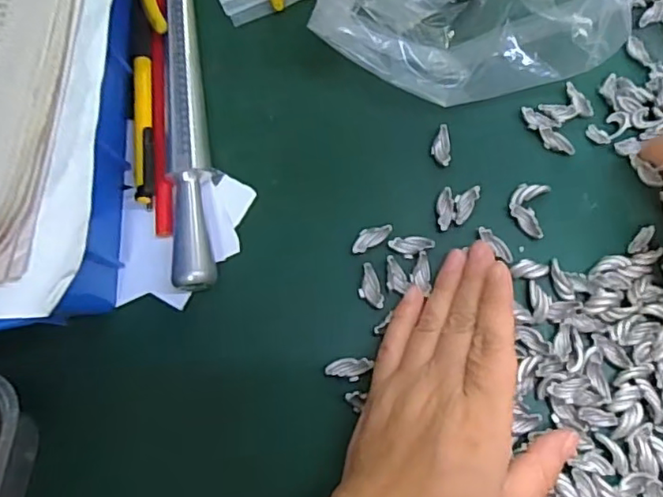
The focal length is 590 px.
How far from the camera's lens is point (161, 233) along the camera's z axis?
0.33 meters

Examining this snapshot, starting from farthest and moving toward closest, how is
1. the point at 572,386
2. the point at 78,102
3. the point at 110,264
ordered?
the point at 110,264, the point at 572,386, the point at 78,102

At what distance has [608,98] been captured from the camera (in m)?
0.33

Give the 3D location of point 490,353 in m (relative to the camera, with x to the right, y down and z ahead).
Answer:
(0.073, 0.047, 0.265)

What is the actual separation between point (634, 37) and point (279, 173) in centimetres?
23.7

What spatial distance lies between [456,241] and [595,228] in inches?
3.15

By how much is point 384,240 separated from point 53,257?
0.16 m

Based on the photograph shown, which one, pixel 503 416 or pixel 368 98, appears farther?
pixel 368 98

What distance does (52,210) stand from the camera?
0.24 meters

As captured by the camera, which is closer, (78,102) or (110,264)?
(78,102)

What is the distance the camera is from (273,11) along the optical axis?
0.36 m

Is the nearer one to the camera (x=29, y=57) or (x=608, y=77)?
(x=29, y=57)

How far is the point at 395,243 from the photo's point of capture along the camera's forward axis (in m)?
0.32

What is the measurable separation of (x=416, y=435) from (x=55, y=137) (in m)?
0.19

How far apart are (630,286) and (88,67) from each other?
11.11 inches

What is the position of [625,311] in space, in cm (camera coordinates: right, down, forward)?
(15.8, 3.4, 30.2)

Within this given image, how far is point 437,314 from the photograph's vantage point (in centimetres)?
29.7

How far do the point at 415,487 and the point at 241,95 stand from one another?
0.23 m

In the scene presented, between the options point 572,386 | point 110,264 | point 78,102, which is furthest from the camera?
point 110,264

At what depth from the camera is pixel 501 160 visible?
0.33m

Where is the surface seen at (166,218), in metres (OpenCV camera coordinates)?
(-0.087, -0.017, 0.333)

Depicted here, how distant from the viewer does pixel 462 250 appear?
1.028ft

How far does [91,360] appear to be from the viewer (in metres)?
0.31
